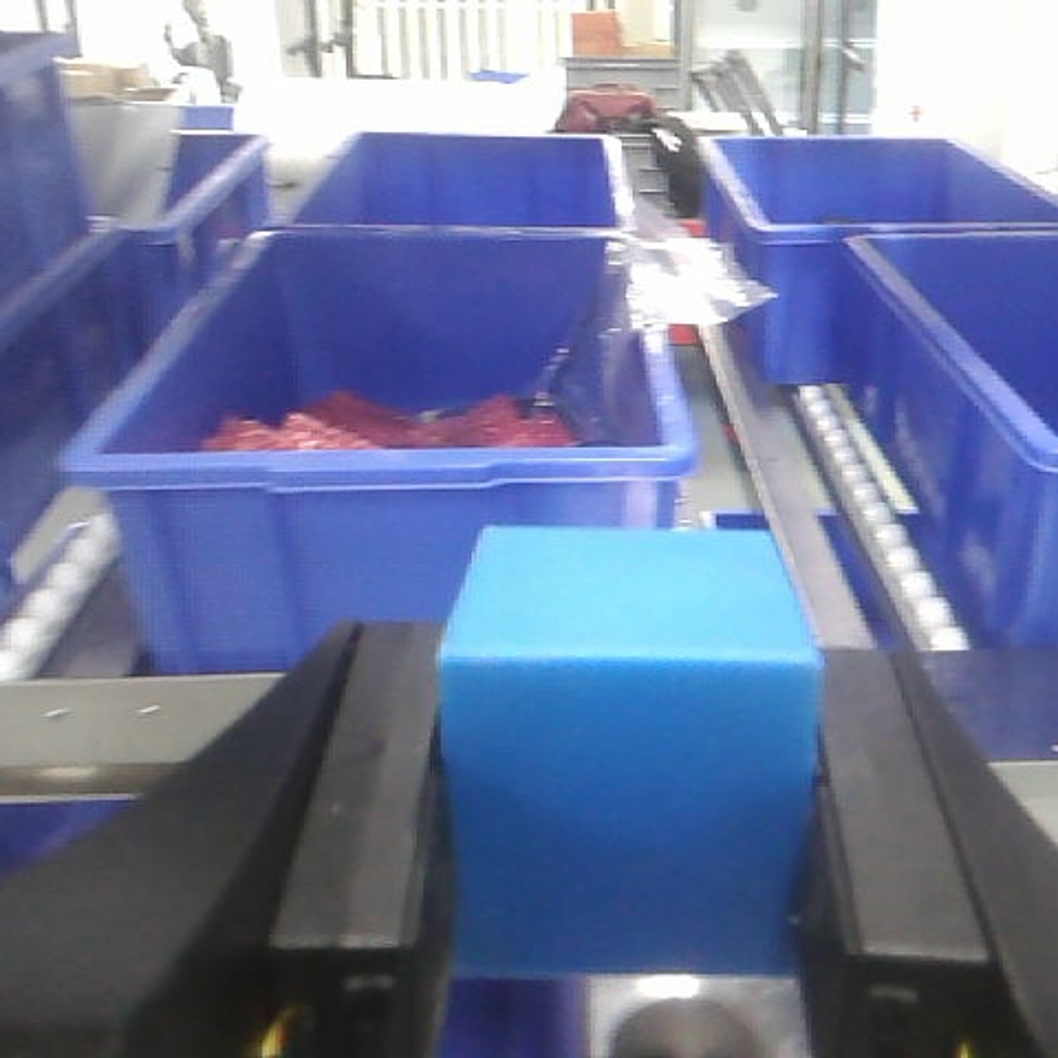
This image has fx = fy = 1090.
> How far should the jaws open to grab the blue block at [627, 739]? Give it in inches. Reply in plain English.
The width across the blue block at [627, 739] works out to 1.3 inches.
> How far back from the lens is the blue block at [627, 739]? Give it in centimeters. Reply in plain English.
In this image, the depth of the blue block at [627, 739] is roughly 9.7 centimeters.
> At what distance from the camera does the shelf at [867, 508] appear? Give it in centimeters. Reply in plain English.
The distance from the camera to the shelf at [867, 508] is 90.6 centimeters.
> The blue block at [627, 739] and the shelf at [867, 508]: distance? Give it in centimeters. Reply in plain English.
The blue block at [627, 739] and the shelf at [867, 508] sit about 83.9 centimeters from each other.
